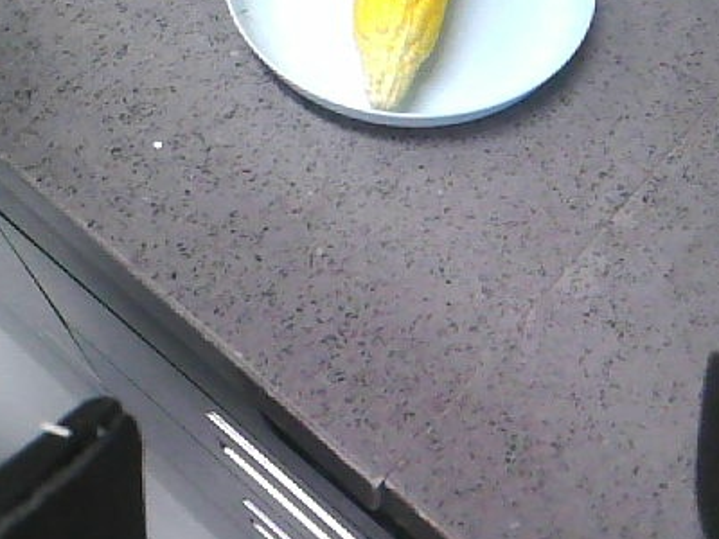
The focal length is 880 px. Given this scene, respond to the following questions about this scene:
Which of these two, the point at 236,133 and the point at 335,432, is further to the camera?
the point at 236,133

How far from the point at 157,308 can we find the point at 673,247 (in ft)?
0.74

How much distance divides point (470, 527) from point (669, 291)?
132 mm

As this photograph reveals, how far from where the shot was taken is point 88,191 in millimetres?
391

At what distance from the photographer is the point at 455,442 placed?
0.34 metres

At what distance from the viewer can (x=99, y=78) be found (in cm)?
42.0

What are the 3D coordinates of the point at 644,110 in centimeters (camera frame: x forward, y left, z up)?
(41.8, -13.8, 7.7)

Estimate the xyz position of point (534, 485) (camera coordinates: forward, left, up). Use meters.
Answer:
(0.335, -0.066, -0.081)

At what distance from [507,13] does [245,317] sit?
0.21 meters

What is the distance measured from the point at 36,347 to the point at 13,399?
2.87 inches

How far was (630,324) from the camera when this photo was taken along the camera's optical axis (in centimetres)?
36.6

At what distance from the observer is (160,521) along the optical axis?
1138mm

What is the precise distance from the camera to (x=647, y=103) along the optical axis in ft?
1.38

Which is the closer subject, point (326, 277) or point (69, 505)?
point (69, 505)

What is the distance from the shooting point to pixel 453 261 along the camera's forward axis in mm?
378

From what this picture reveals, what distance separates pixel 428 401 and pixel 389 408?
0.052 feet

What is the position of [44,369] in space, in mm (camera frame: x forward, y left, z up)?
(1214, 415, -130)

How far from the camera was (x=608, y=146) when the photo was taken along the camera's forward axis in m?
0.41

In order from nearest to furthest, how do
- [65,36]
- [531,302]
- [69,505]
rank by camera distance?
[69,505], [531,302], [65,36]

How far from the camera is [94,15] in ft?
1.44

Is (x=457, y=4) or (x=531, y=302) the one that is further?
(x=457, y=4)

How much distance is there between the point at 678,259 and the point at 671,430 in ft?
0.26

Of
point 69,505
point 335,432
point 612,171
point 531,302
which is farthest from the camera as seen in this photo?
point 612,171
